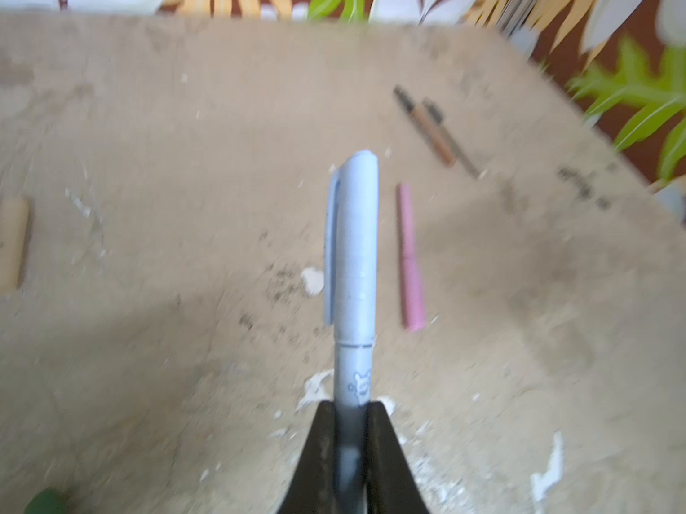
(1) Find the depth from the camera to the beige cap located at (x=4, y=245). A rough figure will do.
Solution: 7in
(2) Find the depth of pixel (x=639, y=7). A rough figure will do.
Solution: 18in
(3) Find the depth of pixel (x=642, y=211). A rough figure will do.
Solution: 16in
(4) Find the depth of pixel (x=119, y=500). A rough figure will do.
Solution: 6in
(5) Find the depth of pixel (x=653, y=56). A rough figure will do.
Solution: 18in
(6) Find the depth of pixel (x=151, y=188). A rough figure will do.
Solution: 9in
